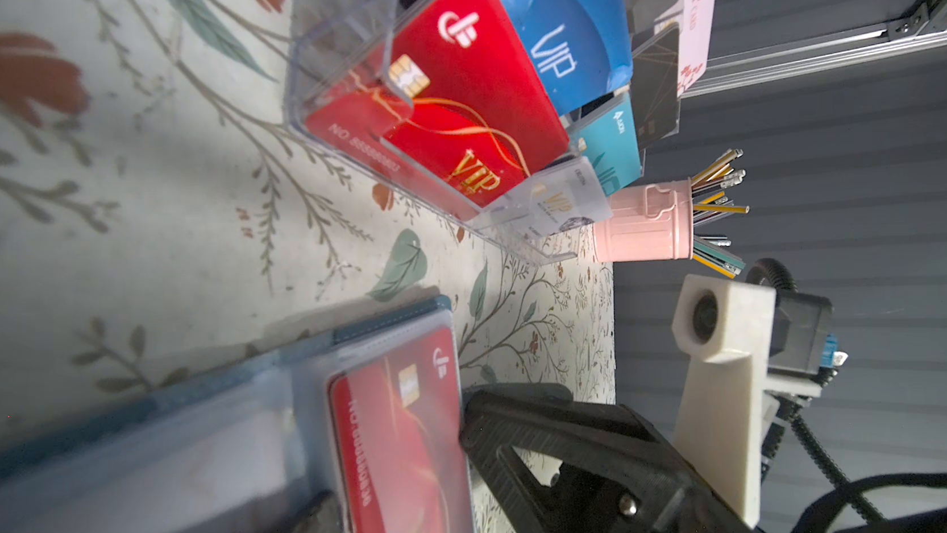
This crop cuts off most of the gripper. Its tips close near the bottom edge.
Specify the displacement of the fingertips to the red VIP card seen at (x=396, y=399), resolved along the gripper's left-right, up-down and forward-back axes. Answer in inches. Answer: left by 1.3, up by 0.3 and forward by 1.1
